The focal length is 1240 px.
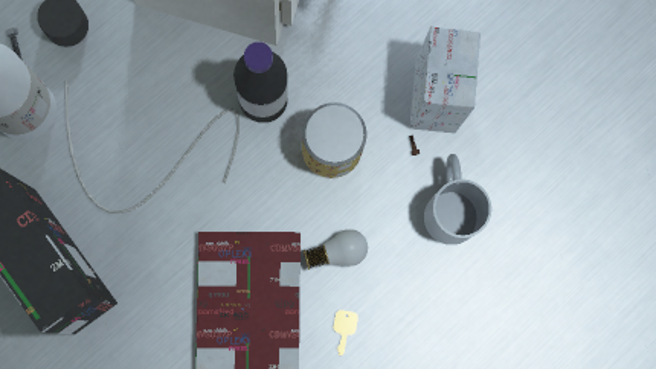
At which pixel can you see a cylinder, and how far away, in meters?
(63, 20), 1.488 meters

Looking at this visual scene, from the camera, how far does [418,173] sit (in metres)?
1.523

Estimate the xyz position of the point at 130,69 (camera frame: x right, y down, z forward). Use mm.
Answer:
(-242, -141, 1529)

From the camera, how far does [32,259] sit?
1.292 m

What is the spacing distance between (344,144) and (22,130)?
0.375 meters

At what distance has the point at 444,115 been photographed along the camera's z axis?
4.663 feet

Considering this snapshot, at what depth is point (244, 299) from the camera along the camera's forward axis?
147.5 cm

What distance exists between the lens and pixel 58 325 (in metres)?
1.324

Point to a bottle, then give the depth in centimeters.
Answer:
(261, 83), 135.5 centimeters

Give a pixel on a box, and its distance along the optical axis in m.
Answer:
[444, 80], 1.366 m

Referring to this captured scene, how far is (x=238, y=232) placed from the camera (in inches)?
58.45

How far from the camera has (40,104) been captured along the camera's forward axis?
143.2 cm

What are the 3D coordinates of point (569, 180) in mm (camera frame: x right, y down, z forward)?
(300, -5, 1527)

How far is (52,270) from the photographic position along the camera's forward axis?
1291 mm

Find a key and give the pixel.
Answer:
[345,327]
